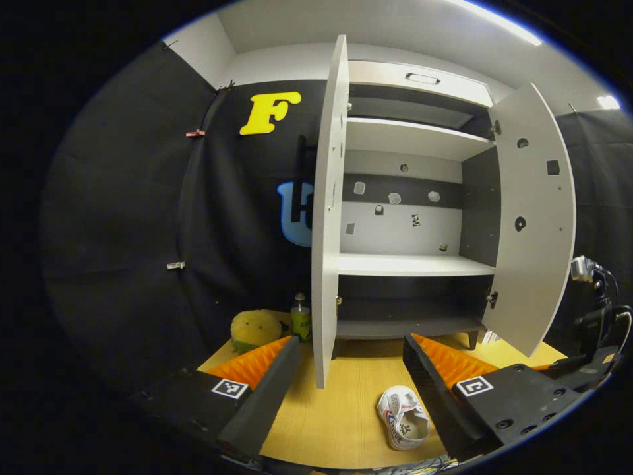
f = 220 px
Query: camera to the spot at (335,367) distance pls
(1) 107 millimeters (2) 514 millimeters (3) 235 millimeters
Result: 2
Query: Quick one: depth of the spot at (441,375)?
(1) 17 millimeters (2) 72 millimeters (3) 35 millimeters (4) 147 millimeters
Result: 2
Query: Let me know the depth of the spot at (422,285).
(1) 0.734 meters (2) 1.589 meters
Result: 1
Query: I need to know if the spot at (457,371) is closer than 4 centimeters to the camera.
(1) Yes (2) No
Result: 2
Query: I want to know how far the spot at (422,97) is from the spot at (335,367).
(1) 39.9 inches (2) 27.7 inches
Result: 1
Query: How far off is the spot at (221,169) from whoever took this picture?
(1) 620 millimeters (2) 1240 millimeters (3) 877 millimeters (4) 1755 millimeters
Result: 3
